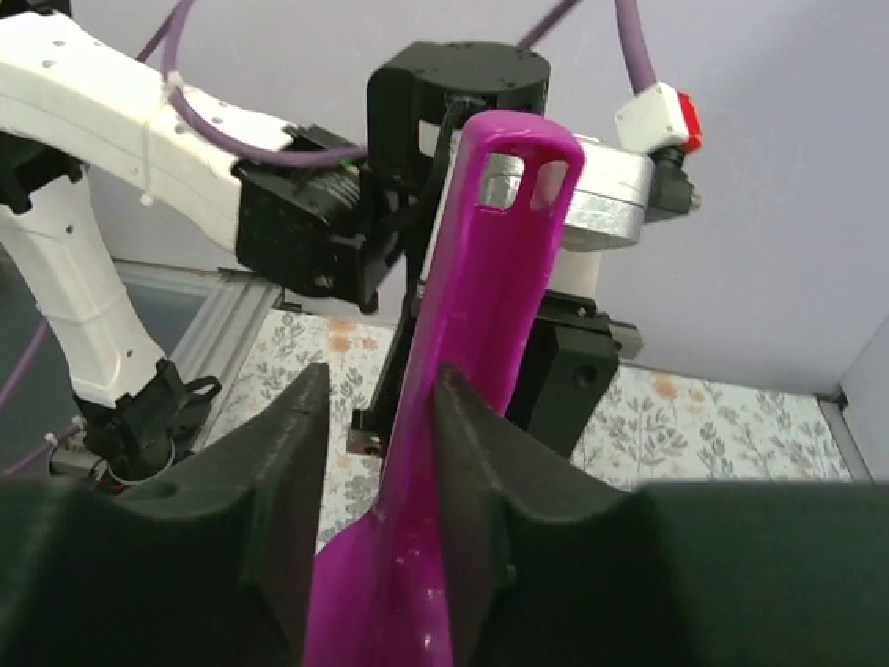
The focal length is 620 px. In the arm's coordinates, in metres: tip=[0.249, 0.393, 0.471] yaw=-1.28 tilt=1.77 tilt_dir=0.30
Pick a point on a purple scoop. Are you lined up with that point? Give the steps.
Purple scoop: pixel (376, 604)
Spot straight below the gripper: below the image
Error right in the image ≈ 0.003 m
Error up in the image ≈ -0.032 m (measured in the arm's xy plane; from this camera angle, the point appears above the landing spot)
Image right, in the arm's axes = (cos(yaw), sin(yaw)) = (cos(-1.28), sin(-1.28)) = (0.287, -0.958)
Image up, in the arm's axes = (-sin(yaw), cos(yaw)) = (0.958, 0.287)
Move = error right · image right + error up · image up = 0.003 · (0.287, -0.958) + (-0.032) · (0.958, 0.287) = (-0.030, -0.012) m
Goal = tip + move = (0.249, 0.393) + (-0.030, -0.012) = (0.219, 0.381) m
Length of the move = √((-0.030)² + (-0.012)²) = 0.032 m
Lined up (within 0.02 m)? 0.032 ≥ 0.02, so no
